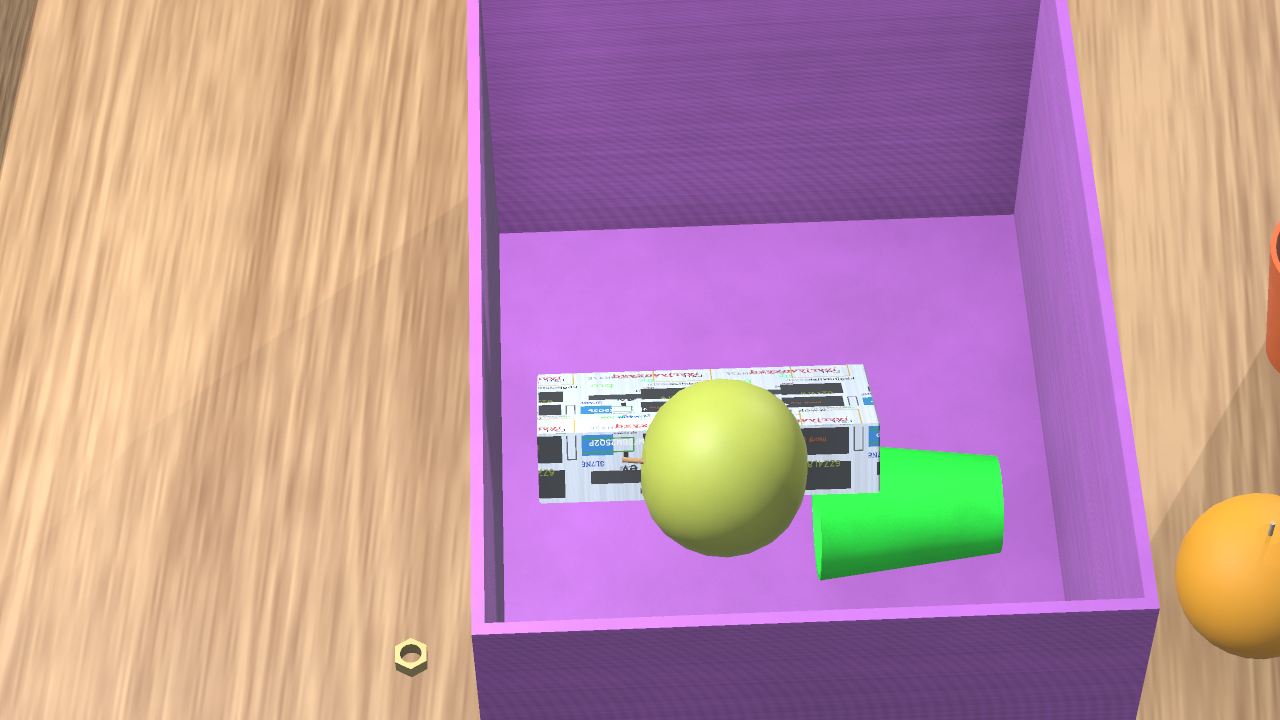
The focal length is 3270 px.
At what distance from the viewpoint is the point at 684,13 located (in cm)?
168.7

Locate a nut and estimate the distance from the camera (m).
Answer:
(407,649), 1.669 m

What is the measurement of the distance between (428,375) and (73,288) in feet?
0.685

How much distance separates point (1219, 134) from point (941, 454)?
32.2 cm

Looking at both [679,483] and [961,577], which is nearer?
[679,483]

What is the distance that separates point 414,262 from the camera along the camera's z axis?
5.976 ft

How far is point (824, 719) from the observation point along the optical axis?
149.2 cm

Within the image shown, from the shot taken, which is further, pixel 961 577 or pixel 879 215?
pixel 879 215

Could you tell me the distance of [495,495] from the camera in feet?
5.304

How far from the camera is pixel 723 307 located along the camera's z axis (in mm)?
1796

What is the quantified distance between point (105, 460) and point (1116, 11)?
2.125ft

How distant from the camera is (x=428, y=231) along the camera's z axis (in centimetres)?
183.4

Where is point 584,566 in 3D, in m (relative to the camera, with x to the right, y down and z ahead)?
(-0.029, 0.107, 1.698)

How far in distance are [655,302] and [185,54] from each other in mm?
333

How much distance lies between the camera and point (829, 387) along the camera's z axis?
1.638 meters

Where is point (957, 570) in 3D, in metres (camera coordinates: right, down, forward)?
(0.164, 0.109, 1.694)

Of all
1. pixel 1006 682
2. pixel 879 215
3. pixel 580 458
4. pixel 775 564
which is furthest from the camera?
pixel 879 215

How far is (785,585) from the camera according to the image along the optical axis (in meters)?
1.690
